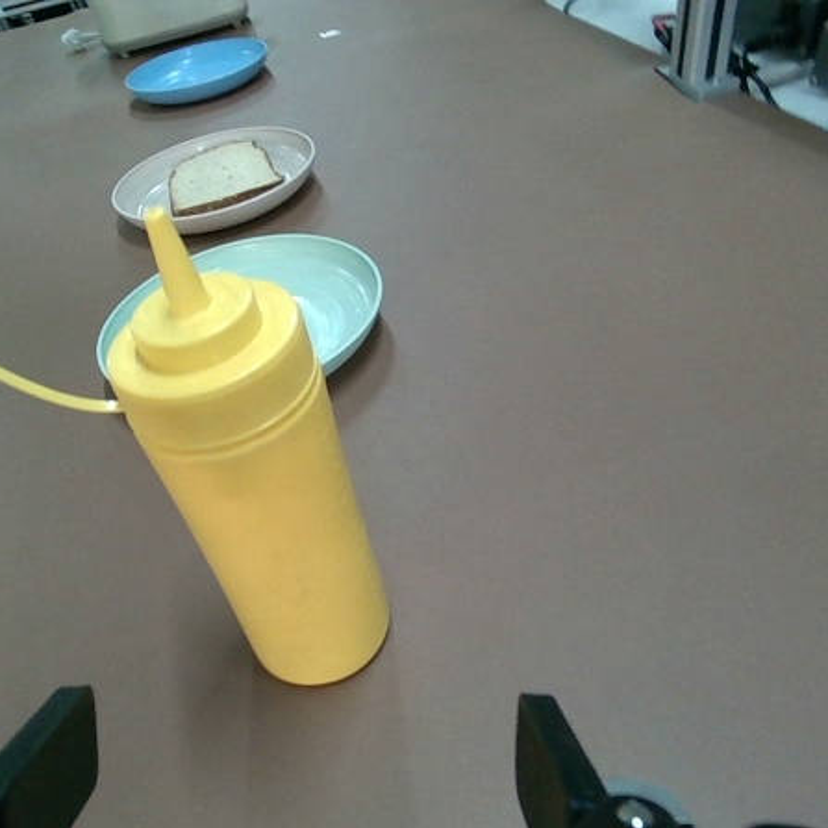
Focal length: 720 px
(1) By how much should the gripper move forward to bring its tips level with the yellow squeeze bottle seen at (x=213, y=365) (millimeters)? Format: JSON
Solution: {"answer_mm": 43}
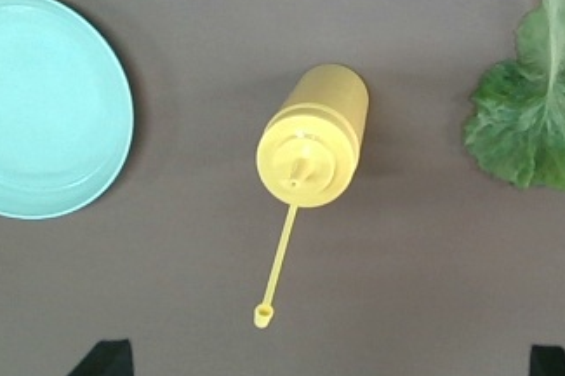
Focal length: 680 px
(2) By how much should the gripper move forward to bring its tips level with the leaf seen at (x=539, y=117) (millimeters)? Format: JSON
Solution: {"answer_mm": 397}
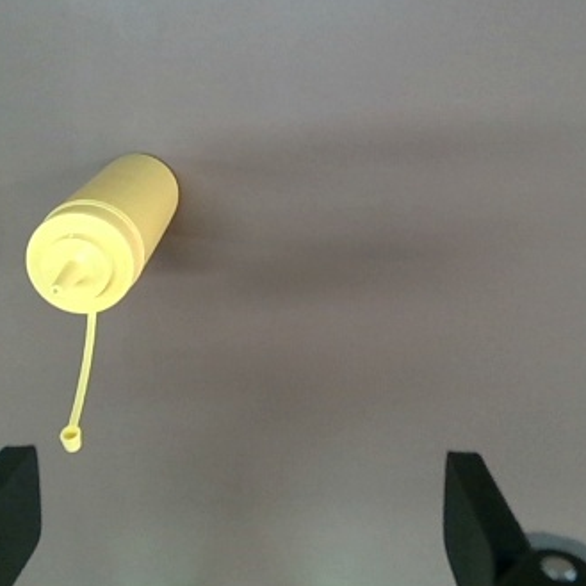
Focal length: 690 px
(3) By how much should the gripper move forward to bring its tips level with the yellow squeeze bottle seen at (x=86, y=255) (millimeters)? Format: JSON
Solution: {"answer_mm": 220}
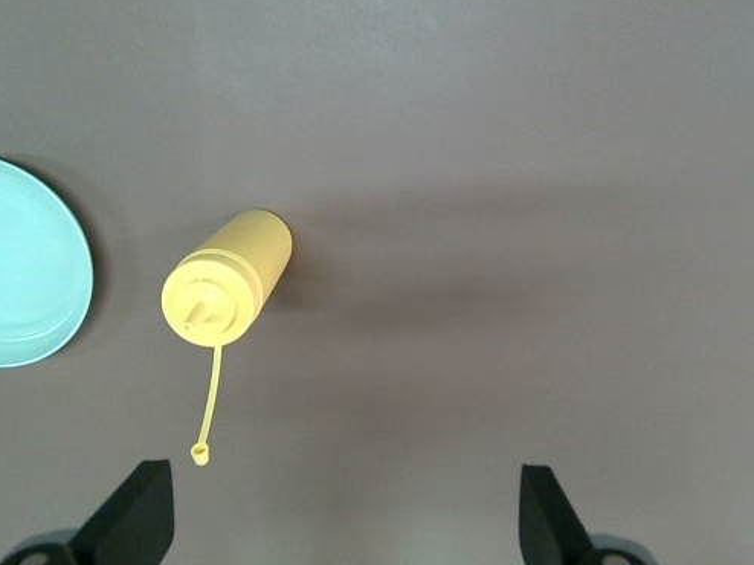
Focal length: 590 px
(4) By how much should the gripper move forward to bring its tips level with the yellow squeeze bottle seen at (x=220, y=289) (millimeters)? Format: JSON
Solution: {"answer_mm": 220}
